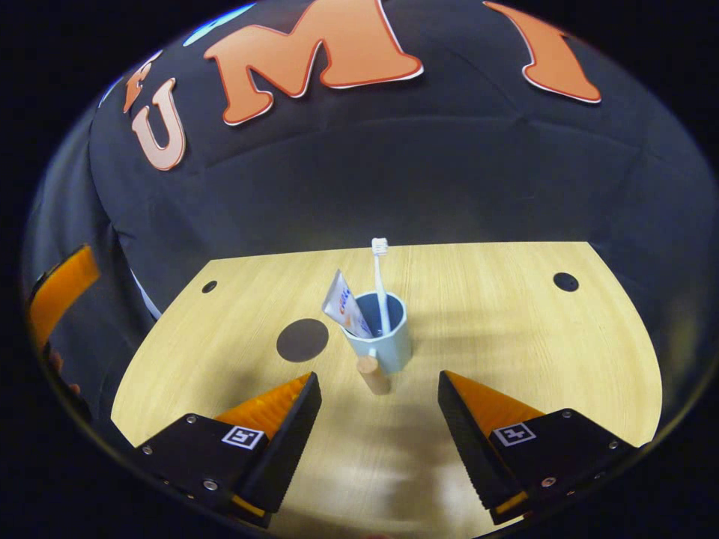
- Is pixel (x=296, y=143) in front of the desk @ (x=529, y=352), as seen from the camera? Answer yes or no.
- No.
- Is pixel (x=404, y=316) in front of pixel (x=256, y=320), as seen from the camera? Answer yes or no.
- Yes.
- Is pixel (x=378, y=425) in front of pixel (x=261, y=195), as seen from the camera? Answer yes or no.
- Yes.
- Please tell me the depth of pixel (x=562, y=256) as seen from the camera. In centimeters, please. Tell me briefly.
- It's 35.6 centimeters away.
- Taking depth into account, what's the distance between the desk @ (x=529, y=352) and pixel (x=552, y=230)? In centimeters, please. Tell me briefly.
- ~30.7 centimeters
